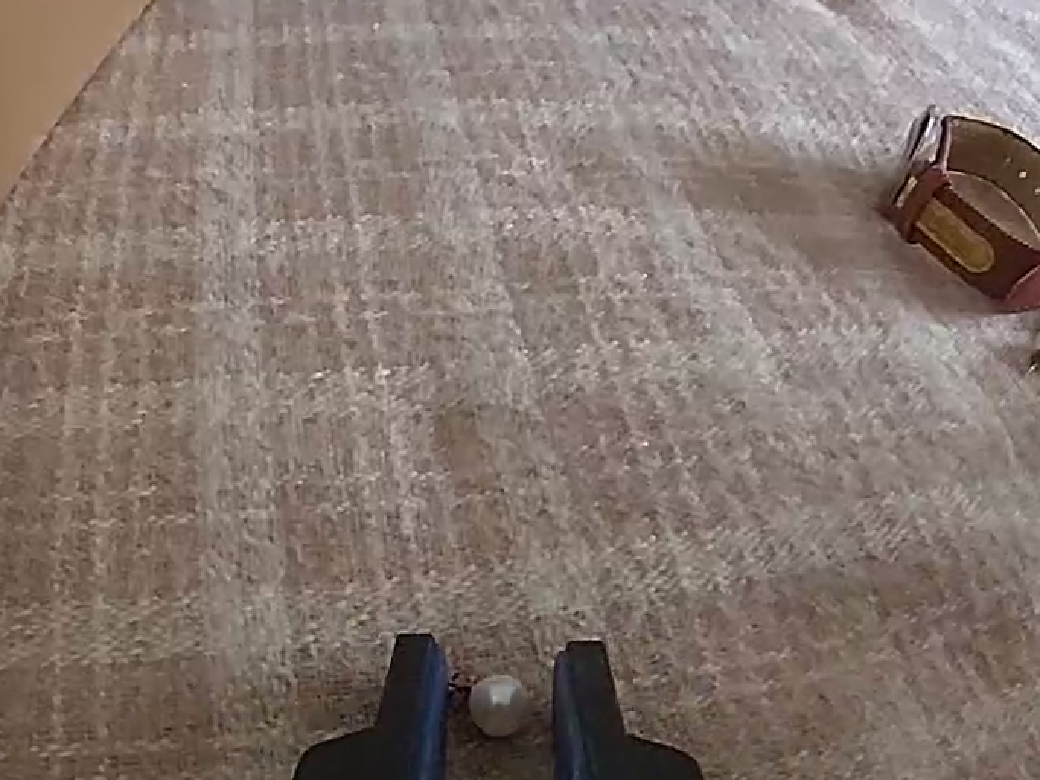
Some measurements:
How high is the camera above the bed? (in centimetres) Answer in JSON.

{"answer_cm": 12.0}

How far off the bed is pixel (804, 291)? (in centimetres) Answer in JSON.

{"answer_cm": 0.0}

